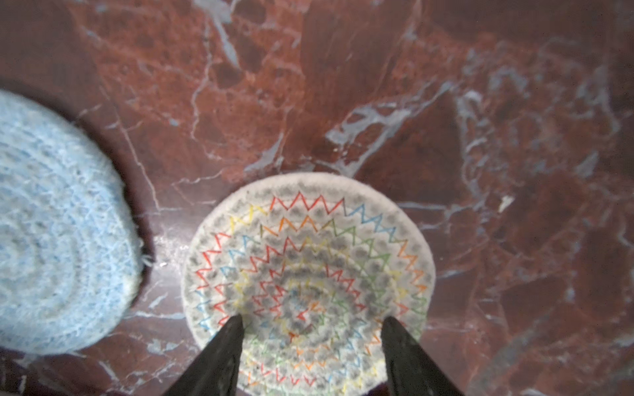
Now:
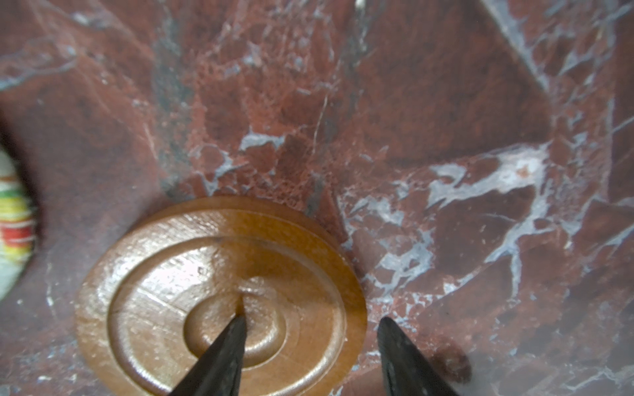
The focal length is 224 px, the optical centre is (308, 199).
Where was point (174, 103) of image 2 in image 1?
[503, 363]
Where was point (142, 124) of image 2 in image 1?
[477, 366]
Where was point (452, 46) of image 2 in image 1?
out of view
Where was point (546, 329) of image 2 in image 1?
out of view
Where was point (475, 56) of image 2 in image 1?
out of view
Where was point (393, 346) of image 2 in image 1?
on the gripper
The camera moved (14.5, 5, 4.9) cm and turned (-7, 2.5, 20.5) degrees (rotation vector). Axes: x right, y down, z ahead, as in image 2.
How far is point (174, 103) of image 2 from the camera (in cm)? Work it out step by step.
Match in image 1: (503, 363)
Lens distortion: small, but non-square pixels can throw off triangulation
Estimated depth ≈ 6.7 cm
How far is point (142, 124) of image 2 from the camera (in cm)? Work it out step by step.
Match in image 1: (477, 366)
Lens distortion: small, but non-square pixels can throw off triangulation
Estimated depth ≈ 6.8 cm
